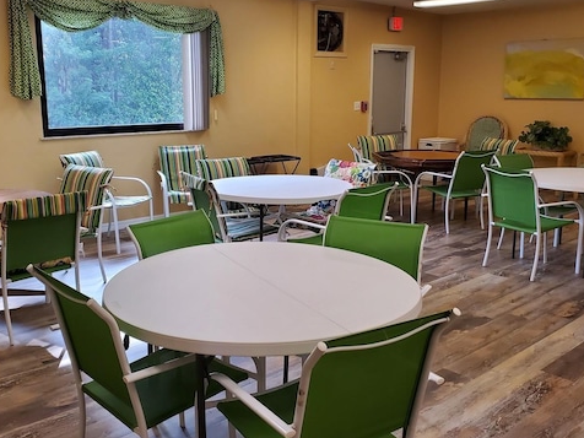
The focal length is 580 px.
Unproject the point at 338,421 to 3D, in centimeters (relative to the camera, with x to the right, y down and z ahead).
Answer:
(11, 50, 145)

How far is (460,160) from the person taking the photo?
555 centimetres

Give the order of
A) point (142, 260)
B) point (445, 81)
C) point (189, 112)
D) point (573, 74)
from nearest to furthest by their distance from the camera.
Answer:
point (142, 260), point (189, 112), point (573, 74), point (445, 81)

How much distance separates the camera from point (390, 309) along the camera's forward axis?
5.76ft

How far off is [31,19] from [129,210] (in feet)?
6.47

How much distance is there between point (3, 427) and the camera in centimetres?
245

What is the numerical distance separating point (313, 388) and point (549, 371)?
2.12 metres

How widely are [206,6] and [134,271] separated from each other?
4619 mm

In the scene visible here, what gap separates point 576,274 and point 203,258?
3.43 meters

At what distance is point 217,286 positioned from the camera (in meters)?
1.95

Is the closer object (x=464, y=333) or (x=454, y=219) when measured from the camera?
(x=464, y=333)

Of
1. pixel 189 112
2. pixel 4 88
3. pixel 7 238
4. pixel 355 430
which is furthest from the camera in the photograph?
pixel 189 112

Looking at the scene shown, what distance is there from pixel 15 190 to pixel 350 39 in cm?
488

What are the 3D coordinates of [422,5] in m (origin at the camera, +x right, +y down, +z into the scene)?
(1.65, -2.70, 7.32)

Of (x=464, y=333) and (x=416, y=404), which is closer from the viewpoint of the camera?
(x=416, y=404)

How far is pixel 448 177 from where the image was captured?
19.2 ft

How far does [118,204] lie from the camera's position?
497 cm

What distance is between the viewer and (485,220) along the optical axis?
638 cm

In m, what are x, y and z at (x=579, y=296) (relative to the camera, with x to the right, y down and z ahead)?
(2.00, 0.54, 4.11)

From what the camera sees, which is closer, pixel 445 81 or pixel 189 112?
pixel 189 112

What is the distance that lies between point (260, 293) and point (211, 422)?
943 mm

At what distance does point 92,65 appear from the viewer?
5500mm

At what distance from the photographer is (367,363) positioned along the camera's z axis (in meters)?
1.41
